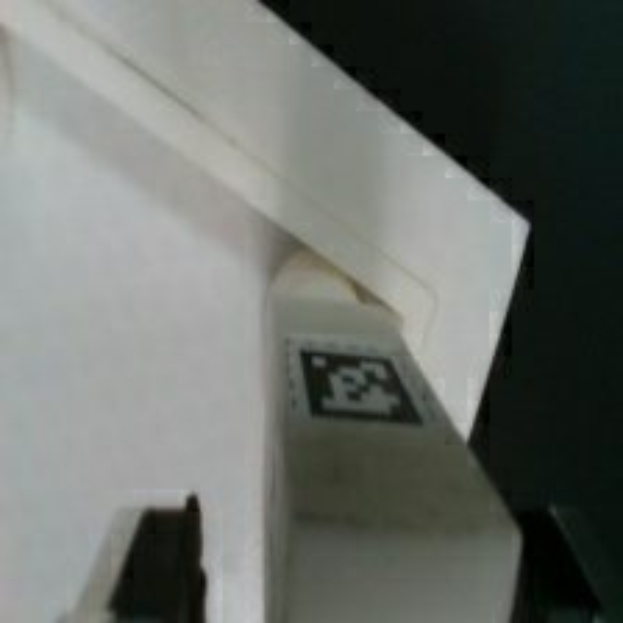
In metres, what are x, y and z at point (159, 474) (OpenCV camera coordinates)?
(-0.054, 0.033, 0.153)

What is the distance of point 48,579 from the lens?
0.155 m

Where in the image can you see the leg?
[376, 446]

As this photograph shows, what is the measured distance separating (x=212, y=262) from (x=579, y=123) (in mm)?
127

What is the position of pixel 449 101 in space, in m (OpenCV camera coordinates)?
(0.044, -0.038, 0.145)

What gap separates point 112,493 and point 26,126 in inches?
2.83

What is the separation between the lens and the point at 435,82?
0.470 ft

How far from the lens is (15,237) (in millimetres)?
136

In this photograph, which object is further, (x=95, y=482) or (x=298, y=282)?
(x=95, y=482)

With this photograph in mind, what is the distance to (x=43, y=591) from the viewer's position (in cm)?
15.6

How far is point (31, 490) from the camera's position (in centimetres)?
15.0

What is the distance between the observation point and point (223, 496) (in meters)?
0.157

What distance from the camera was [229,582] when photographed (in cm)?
16.3

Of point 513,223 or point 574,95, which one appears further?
point 574,95

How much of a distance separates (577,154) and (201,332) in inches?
5.22

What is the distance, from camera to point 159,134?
0.111 m

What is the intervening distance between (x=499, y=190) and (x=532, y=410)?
0.050 metres
